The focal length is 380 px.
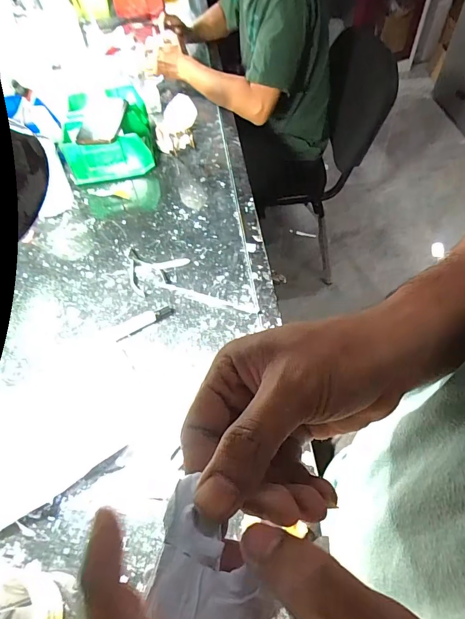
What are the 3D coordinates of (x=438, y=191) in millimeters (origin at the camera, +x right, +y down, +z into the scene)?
(921, -528, 1713)

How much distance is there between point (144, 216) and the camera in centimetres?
72.0

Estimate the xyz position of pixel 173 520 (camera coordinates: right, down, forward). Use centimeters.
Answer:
(-2.2, 7.9, 14.4)

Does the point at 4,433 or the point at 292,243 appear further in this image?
the point at 292,243

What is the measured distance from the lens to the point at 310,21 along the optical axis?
0.858 metres

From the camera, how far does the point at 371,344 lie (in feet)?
0.603

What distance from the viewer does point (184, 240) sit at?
2.215 ft

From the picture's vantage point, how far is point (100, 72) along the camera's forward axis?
1.073 meters

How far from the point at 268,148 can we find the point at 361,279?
66.3 cm

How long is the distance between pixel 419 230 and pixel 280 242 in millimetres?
602

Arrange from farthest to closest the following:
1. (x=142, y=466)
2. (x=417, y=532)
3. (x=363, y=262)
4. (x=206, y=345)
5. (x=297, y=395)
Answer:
(x=363, y=262)
(x=206, y=345)
(x=142, y=466)
(x=417, y=532)
(x=297, y=395)

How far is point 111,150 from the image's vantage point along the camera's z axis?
2.454 feet

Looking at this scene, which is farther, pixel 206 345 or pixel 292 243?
pixel 292 243

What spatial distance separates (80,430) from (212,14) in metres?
1.187

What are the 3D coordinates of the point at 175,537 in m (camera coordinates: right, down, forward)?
(-0.021, 0.084, 0.141)

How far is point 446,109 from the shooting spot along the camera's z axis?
2000 mm

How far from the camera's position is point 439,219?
1650mm

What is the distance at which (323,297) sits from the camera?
4.715 ft

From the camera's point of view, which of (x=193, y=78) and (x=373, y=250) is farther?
(x=373, y=250)

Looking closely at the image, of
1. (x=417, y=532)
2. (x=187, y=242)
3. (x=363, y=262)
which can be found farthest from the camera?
(x=363, y=262)

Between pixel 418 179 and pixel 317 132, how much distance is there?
89.1 centimetres

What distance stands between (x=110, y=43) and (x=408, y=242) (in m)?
1.307

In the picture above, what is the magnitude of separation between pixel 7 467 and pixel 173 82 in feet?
3.158
